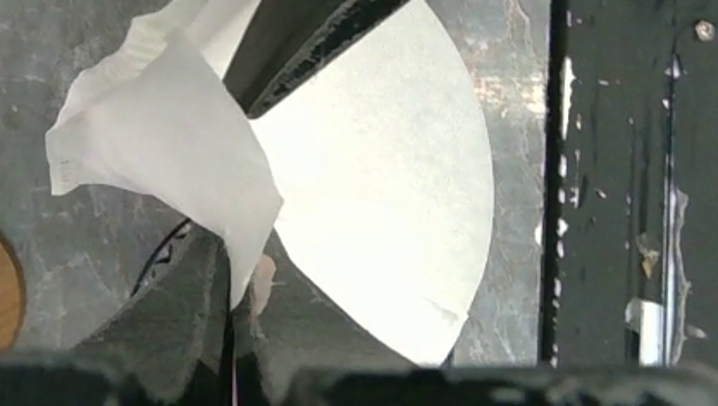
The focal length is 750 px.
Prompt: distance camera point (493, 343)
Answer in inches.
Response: 17.1

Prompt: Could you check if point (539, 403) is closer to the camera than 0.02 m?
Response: No.

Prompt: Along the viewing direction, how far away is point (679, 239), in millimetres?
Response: 445

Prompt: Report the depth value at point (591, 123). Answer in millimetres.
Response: 439

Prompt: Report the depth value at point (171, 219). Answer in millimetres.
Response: 407

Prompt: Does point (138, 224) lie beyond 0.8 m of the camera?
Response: No.

